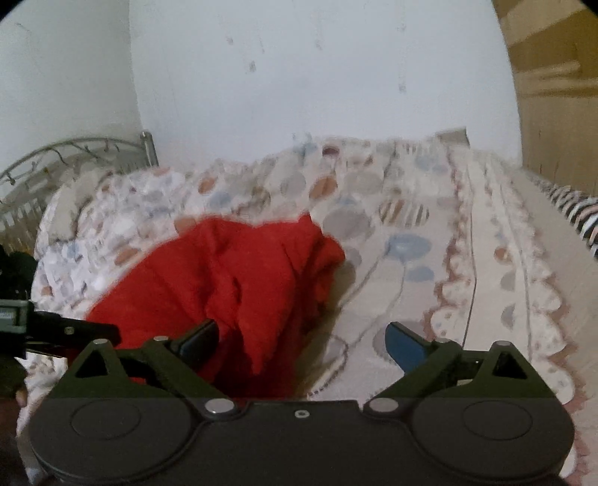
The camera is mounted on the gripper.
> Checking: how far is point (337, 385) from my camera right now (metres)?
0.176 m.
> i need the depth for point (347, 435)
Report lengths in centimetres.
4.7 cm.
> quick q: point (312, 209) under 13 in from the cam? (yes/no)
No.
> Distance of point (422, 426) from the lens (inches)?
1.8 in.
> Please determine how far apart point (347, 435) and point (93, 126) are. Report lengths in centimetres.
200.0 cm.
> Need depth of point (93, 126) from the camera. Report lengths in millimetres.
1257 mm.
